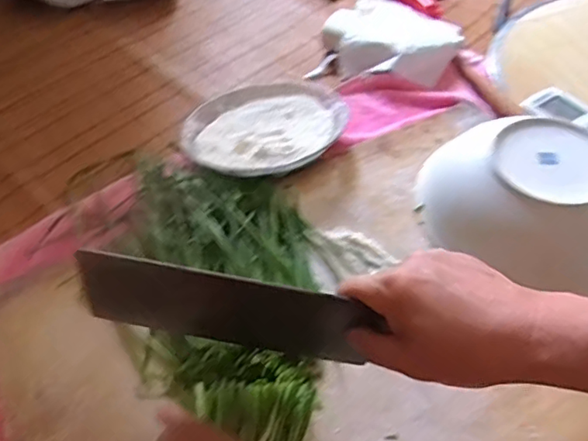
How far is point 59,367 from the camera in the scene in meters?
0.453

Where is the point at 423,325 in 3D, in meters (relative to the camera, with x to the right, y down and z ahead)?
(0.072, 0.059, 0.313)

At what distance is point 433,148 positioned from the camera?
24.29 inches

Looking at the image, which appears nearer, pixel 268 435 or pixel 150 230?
pixel 268 435

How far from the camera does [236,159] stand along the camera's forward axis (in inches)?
22.85

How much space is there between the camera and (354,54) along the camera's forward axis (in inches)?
28.74

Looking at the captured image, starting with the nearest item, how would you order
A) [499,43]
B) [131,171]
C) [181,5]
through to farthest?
[131,171], [499,43], [181,5]

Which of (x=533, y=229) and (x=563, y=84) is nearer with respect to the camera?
(x=533, y=229)

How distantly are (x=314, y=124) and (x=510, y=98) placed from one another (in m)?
0.244

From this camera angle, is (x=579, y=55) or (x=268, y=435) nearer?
(x=268, y=435)

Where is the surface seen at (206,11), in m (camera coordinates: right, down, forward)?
(-0.134, -0.315, 0.857)

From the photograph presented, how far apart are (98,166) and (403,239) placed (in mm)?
352

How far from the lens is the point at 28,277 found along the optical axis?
517 mm

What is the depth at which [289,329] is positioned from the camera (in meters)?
0.384

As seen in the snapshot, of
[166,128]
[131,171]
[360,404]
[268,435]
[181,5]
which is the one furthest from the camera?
[181,5]

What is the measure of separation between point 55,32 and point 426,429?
75.5 cm

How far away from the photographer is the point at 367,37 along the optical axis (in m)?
0.724

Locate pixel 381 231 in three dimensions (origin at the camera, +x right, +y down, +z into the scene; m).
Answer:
(0.083, 0.011, 0.546)

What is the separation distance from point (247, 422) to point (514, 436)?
207mm

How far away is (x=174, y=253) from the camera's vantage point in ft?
1.650

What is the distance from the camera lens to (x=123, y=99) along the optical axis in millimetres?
721

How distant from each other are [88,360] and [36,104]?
1.271 feet

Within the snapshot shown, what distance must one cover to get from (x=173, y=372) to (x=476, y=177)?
31.6cm
